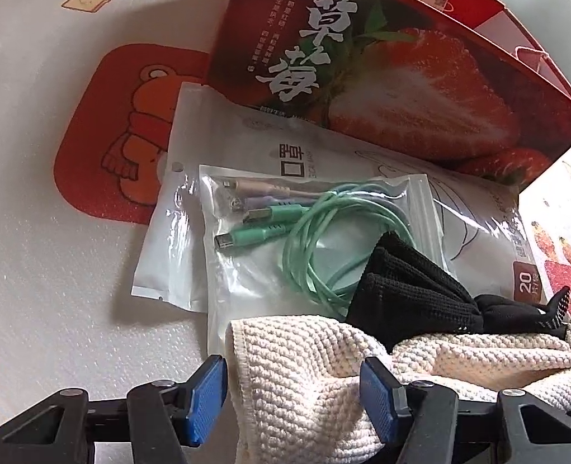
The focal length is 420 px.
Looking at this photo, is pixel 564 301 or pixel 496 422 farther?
pixel 564 301

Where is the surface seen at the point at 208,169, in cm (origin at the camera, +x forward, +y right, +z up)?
(22.4, -4.2, 3.4)

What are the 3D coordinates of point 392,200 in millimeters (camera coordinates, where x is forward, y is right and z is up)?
(249, 65, 19)

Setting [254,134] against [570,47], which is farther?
[570,47]

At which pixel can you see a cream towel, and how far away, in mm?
[300, 392], 141 mm

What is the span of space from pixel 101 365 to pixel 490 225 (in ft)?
0.87

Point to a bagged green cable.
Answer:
(333,230)

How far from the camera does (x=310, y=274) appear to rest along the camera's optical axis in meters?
0.22

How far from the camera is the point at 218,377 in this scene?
0.420ft

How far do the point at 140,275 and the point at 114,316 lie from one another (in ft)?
0.08

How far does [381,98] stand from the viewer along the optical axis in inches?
11.19

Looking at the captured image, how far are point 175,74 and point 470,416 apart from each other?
0.30 m

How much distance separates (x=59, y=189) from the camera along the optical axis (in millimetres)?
213

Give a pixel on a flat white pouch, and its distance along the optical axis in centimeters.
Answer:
(473, 219), 27.2 centimeters

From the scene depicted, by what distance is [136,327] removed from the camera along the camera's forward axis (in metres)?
0.19

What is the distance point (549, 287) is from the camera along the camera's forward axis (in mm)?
333

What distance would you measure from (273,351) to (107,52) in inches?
10.72

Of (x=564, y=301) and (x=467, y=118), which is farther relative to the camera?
(x=467, y=118)

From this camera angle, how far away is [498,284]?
0.832ft

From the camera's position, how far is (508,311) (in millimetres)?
210

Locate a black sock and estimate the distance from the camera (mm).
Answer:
(417, 292), 197 mm

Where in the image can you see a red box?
(389, 74)
